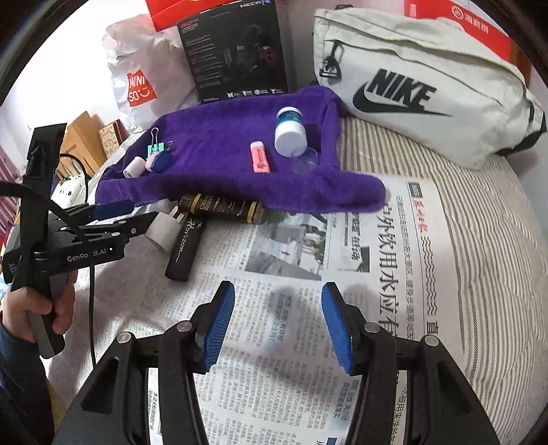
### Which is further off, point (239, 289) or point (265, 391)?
point (239, 289)

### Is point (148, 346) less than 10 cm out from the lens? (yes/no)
Yes.

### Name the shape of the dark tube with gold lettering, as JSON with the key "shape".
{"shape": "cylinder"}

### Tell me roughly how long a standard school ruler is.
About 30 cm (12 inches)

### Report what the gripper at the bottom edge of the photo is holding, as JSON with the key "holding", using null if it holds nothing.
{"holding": null}

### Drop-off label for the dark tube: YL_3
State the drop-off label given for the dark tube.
The drop-off label for the dark tube is YL_3.

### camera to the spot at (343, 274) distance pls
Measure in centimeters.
14.8

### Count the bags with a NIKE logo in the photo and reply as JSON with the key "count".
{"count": 1}

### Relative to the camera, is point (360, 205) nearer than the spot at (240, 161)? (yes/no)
Yes.

